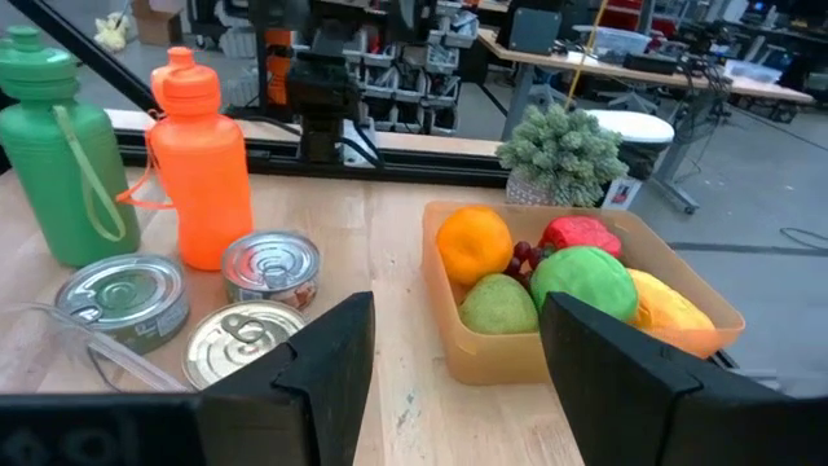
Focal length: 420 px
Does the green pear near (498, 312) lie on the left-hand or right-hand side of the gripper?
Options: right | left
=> right
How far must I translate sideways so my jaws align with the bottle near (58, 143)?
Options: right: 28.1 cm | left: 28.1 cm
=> left: 28.1 cm
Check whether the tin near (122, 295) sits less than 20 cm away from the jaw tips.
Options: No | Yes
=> No
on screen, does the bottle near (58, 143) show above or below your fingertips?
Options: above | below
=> above
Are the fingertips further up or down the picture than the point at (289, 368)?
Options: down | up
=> up
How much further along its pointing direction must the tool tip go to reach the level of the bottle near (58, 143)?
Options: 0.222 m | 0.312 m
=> 0.222 m
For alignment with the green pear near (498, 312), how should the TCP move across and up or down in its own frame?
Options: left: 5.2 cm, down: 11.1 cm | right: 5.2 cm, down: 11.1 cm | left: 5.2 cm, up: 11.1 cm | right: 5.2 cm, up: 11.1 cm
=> right: 5.2 cm, down: 11.1 cm
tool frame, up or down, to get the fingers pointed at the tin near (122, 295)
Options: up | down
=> down
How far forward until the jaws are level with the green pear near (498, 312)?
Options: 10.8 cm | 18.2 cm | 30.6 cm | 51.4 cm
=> 18.2 cm
